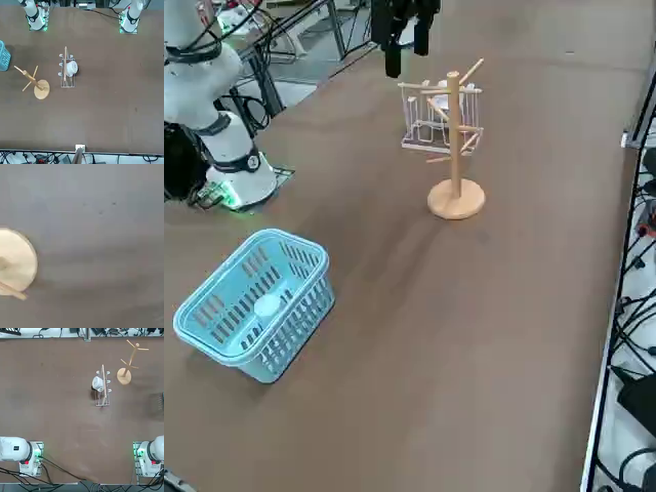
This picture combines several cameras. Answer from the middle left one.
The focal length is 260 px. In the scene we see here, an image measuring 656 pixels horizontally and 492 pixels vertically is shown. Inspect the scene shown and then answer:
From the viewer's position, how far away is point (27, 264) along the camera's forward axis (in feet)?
1.884

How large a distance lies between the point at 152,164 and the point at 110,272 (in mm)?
245

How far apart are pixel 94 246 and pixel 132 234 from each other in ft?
0.284

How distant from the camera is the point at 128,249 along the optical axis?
0.585 metres

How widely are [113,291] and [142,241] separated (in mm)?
132

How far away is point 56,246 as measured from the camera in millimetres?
581

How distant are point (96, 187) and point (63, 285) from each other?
0.740ft

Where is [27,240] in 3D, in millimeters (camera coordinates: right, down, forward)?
(-118, -10, 573)

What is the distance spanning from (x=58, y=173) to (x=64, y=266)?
0.196 m

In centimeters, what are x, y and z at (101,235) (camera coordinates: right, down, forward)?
(4.3, -2.2, 58.0)

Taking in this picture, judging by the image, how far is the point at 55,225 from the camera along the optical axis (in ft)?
1.890

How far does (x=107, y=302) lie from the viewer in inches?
23.54

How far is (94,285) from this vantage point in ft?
1.945

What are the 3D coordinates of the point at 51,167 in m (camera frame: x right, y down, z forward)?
(-0.062, -0.161, 0.563)

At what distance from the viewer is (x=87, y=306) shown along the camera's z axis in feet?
1.963

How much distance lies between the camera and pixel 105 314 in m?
0.602

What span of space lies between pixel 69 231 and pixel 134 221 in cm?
14.4

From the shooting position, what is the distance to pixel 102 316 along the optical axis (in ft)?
1.974
